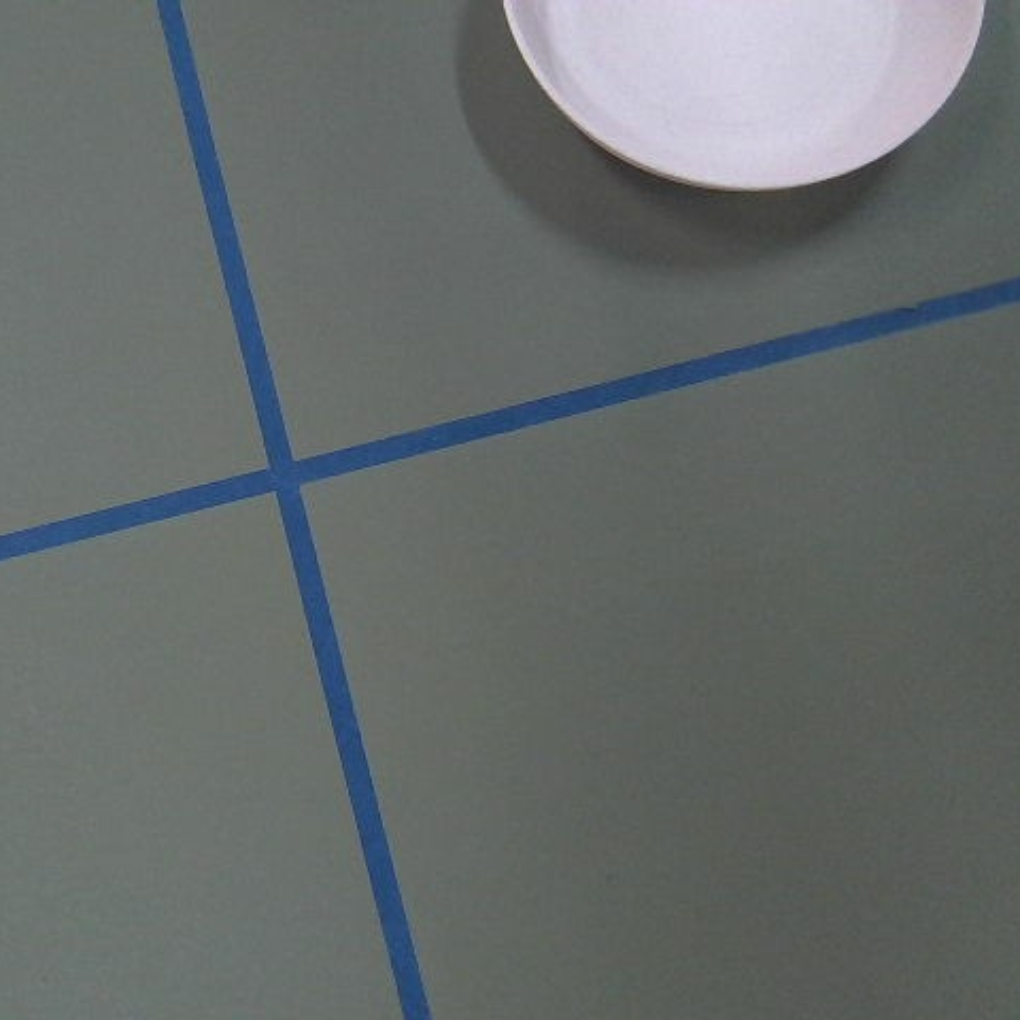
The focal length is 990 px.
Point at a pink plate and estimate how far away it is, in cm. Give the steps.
Pixel: (715, 94)
Opposite edges: (549, 94), (948, 94)
Apparent span = 948 − 549 = 399 px
Real span ≈ 15.8 cm
Distance = focal length × real span / apparent span = 990 × 15.8 / 399 = 39.2 cm
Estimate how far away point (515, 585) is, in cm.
39.4
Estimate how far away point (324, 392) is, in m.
0.41
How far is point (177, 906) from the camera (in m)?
0.38
